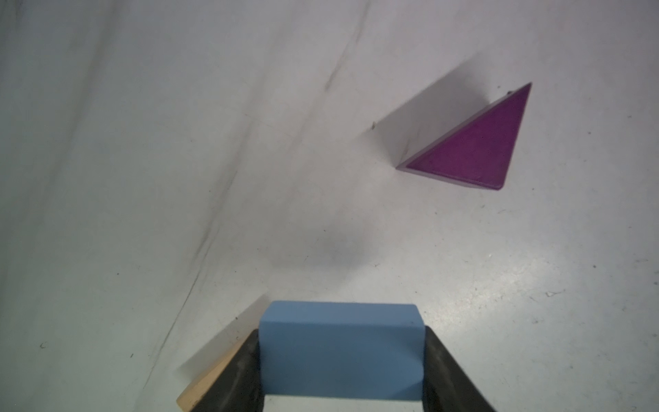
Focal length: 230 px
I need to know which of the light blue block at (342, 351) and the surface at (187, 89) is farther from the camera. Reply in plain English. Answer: The farther one is the surface at (187, 89).
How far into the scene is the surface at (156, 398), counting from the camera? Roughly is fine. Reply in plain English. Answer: It's 0.14 meters away.
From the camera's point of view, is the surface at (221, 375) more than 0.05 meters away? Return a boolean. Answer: True
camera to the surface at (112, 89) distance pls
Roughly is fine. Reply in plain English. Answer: About 0.12 meters from the camera.
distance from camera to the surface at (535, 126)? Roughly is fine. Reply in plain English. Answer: The surface at (535, 126) sits about 0.11 meters away.
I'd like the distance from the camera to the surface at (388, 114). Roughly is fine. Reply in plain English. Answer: Approximately 0.12 meters.
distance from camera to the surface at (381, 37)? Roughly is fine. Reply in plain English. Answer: 0.11 meters or so.
